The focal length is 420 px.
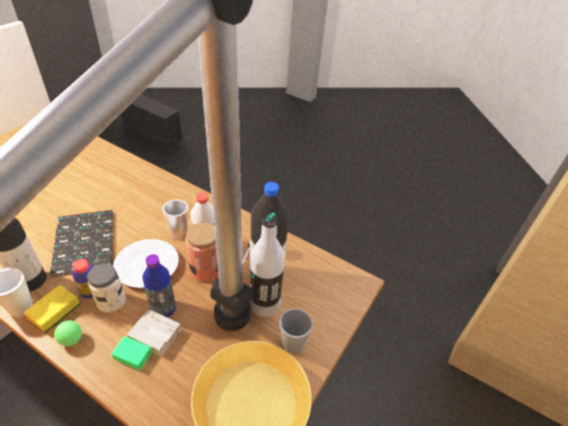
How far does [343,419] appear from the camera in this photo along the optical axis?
173.6 centimetres

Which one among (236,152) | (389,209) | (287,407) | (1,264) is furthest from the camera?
(389,209)

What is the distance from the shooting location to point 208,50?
55.5 centimetres

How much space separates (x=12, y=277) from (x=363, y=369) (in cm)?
145.8

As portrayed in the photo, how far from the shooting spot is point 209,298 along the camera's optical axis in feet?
3.495

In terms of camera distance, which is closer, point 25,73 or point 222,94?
point 222,94

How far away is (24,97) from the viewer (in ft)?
5.047

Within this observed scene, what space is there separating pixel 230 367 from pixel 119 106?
66.5 cm

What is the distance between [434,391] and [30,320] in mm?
1607

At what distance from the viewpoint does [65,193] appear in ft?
4.318

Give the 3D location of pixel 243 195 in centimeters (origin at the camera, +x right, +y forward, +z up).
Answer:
(-26.0, 272.2, 11.1)

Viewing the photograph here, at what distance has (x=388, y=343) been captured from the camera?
2.008 metres

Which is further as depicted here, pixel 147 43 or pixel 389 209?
pixel 389 209

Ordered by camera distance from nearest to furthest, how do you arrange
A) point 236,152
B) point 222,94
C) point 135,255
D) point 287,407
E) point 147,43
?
point 147,43 < point 222,94 < point 236,152 < point 287,407 < point 135,255

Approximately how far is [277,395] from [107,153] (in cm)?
102.9

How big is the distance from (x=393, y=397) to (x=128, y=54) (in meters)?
1.790

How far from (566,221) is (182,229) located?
1.151 m

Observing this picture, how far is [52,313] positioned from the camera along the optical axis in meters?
0.969

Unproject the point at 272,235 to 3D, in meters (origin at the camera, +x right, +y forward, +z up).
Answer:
(-0.023, 0.879, -0.047)

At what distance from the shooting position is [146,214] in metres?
1.273

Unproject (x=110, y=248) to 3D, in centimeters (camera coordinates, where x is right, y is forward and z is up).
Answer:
(-47.2, 115.0, -9.5)

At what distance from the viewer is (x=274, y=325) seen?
1.021 meters
